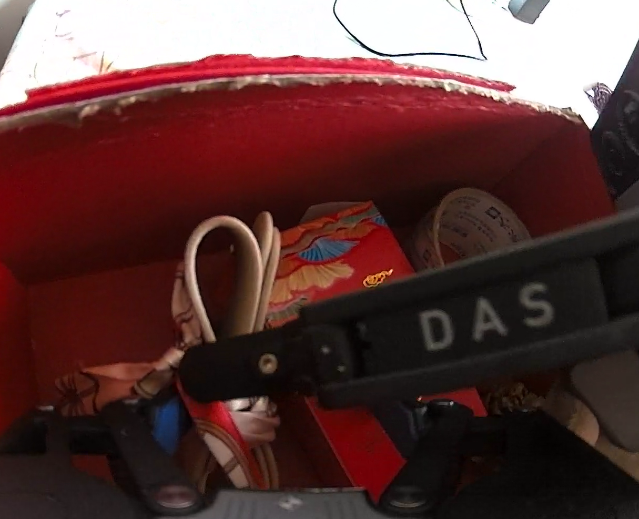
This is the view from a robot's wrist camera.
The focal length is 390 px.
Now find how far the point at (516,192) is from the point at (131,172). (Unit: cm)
20.9cm
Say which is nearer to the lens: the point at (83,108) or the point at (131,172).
The point at (83,108)
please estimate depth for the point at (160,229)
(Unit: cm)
17.0cm
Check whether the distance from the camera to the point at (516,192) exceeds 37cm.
No
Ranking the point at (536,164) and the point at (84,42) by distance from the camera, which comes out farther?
The point at (84,42)
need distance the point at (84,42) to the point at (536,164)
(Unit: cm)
35.7cm
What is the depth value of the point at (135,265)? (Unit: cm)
19.6cm
